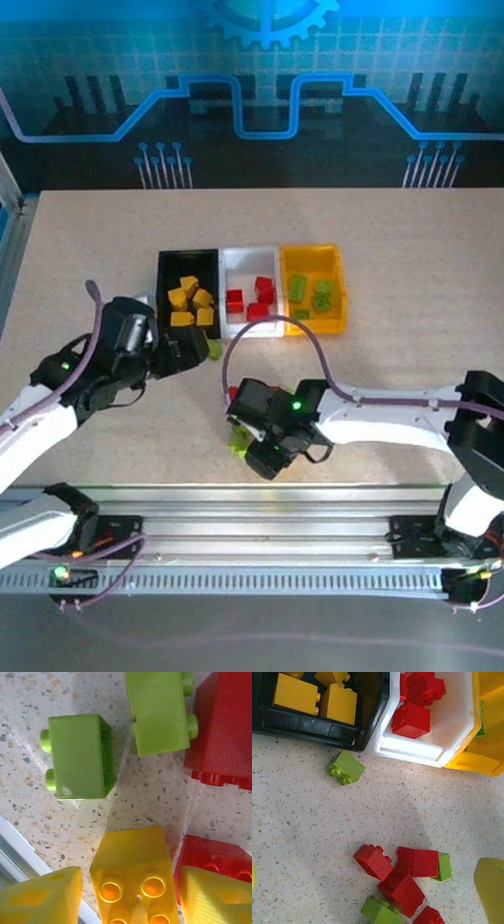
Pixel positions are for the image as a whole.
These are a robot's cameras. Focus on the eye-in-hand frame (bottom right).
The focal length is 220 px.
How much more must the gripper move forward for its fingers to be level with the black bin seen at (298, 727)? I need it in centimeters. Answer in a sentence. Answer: Depth-wise, along the approach, the black bin seen at (298, 727) lies in front of the fingers by 14 centimeters.
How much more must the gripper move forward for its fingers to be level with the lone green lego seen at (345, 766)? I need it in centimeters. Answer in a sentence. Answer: Depth-wise, along the approach, the lone green lego seen at (345, 766) lies in front of the fingers by 15 centimeters.
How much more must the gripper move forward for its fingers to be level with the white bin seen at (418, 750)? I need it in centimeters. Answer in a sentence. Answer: Depth-wise, along the approach, the white bin seen at (418, 750) lies in front of the fingers by 19 centimeters.
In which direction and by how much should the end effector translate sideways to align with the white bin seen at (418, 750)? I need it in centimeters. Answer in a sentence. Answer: The side-to-side move that centers the gripper on the white bin seen at (418, 750) is 6 centimeters to the right.
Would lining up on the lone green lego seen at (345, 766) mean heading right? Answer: No.
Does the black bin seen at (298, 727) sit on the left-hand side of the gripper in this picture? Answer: Yes.
